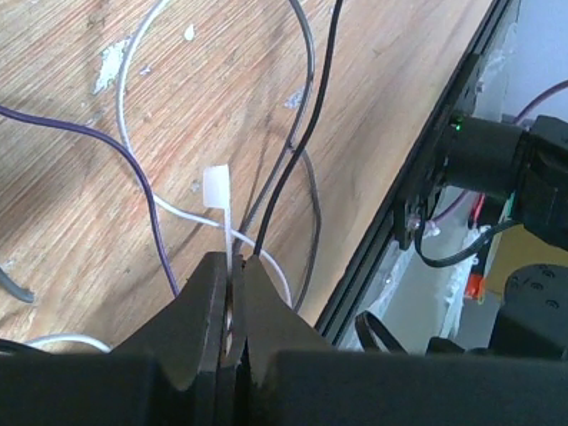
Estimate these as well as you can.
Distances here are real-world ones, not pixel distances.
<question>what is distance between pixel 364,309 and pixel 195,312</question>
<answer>Estimated: 36.6 centimeters.</answer>
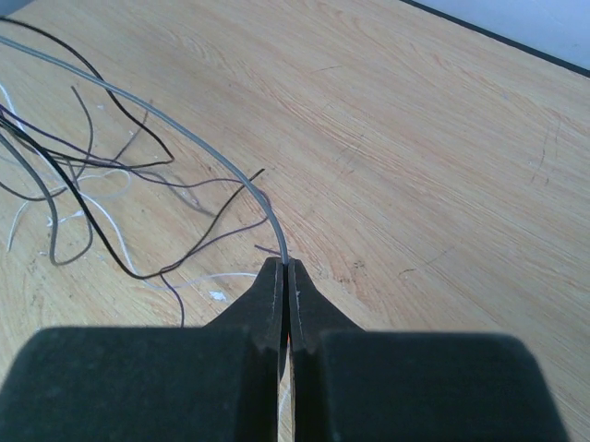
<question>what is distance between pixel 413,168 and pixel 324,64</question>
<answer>Estimated: 18.4 centimeters.</answer>
